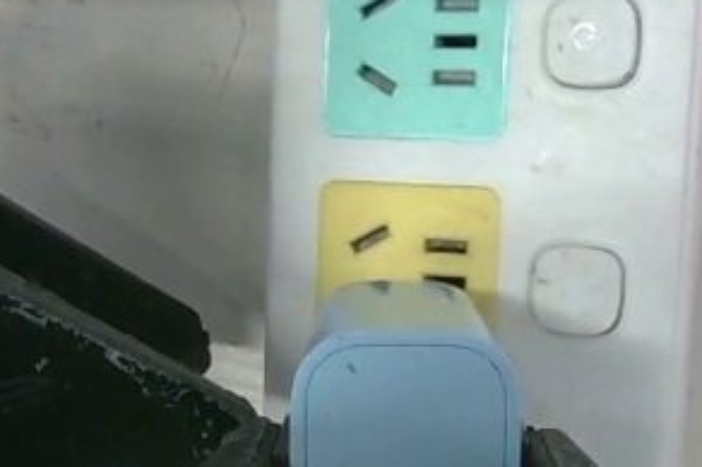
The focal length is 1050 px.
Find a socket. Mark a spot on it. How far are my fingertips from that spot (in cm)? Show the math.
Where the fingertips would meet: pixel (401, 442), depth ≈ 14.9 cm
Socket: pixel (419, 8), depth ≈ 18.2 cm
Ahead = object depth − fingertip depth = 18.2 − 14.9 = 3.3 cm
Right of the fingertips ≈ 0.2 cm
Down from the fingertips ≈ -7.1 cm
Straight-line distance = √(ahead² + right² + down²) = √(3.3² + 0.2² + (-7.1)²) = 7.8 cm
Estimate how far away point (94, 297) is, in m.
0.208
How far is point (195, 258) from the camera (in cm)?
23.5
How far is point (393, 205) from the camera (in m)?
0.188
